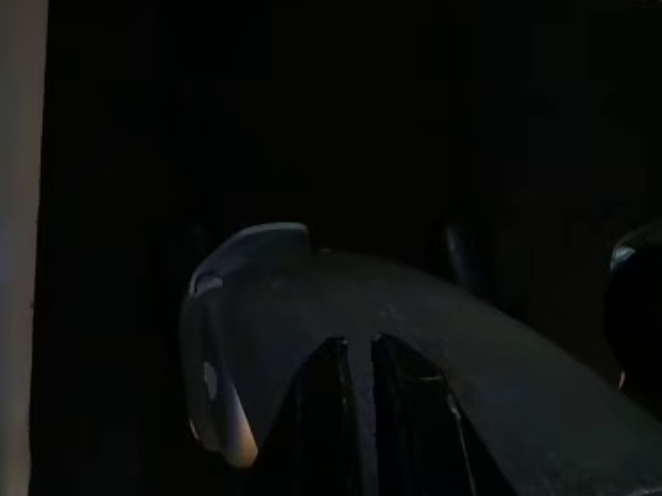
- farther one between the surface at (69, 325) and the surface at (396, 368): the surface at (69, 325)
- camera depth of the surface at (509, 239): 26in
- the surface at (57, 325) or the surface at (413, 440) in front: the surface at (413, 440)
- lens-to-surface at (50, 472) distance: 22in
